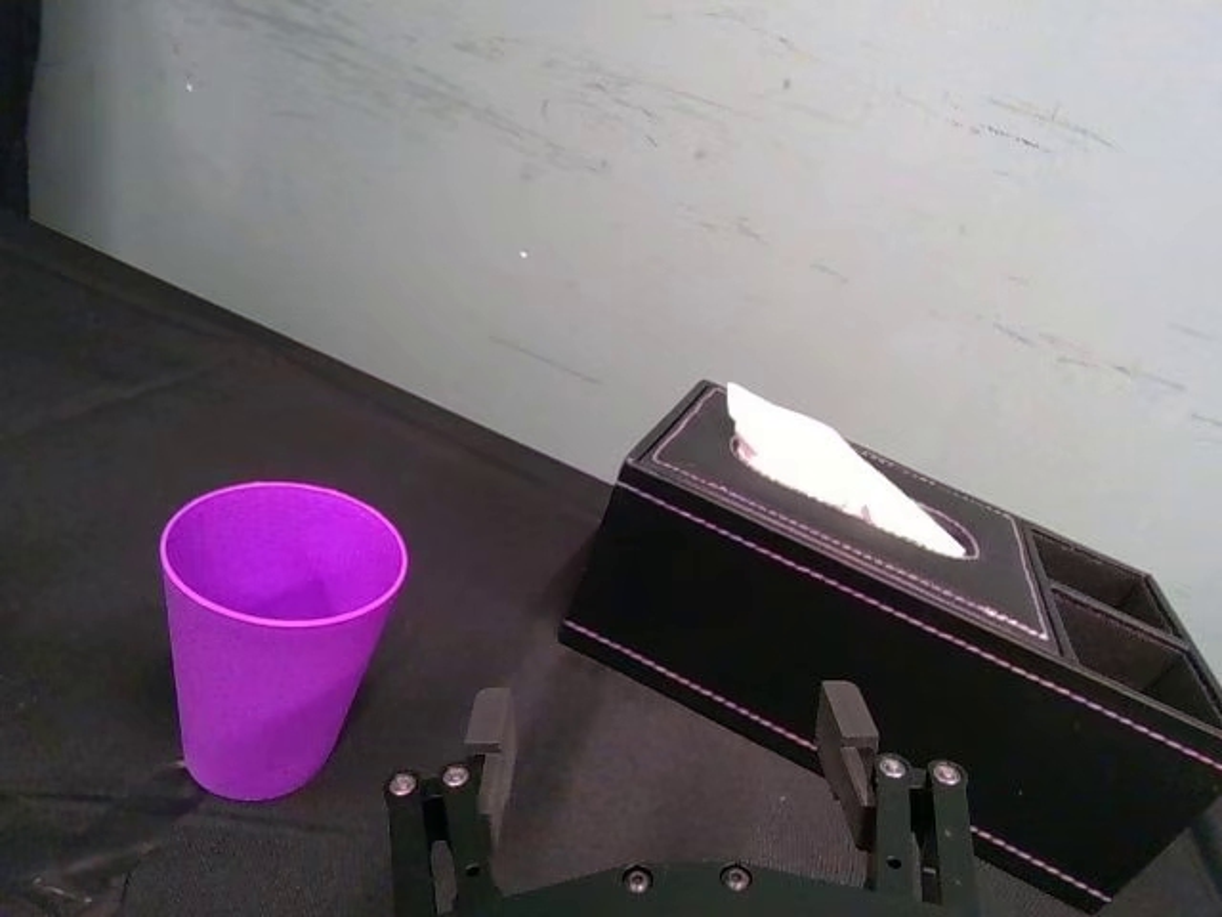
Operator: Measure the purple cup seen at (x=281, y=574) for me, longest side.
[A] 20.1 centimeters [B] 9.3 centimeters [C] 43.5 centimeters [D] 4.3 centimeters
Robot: B
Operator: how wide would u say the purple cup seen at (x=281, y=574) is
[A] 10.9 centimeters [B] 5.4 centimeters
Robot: B
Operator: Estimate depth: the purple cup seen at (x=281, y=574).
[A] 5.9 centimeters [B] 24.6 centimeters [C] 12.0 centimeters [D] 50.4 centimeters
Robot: B
